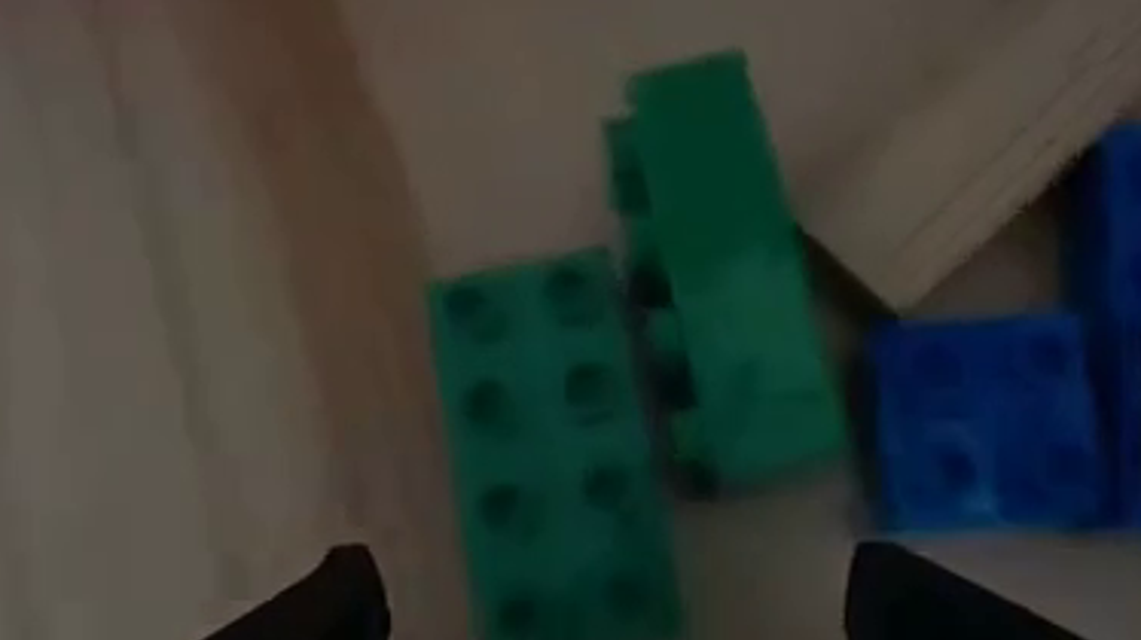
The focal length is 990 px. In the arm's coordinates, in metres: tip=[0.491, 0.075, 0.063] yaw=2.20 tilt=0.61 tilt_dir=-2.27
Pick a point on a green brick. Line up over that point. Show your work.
Green brick: pixel (547, 458)
Where the gripper would land: (657, 616)
Gap right in the picture ≈ -0.017 m
Gap up in the picture ≈ 0.023 m
Picture right, in the arm's axes = (cos(yaw), sin(yaw)) = (cos(2.20), sin(2.20)) = (-0.589, 0.808)
Picture up, in the arm's axes = (-sin(yaw), cos(yaw)) = (-0.808, -0.589)
Move = gap right × picture right + gap up × picture up = -0.017 × (-0.589, 0.808) + 0.023 × (-0.808, -0.589) = (-0.009, -0.027) m
Goal = tip + move = (0.491, 0.075) + (-0.009, -0.027) = (0.482, 0.048) m
Length of the move = √((-0.009)² + (-0.027)²) = 0.028 m
Already lined up (within 0.02 m)? 0.028 ≥ 0.02, so no
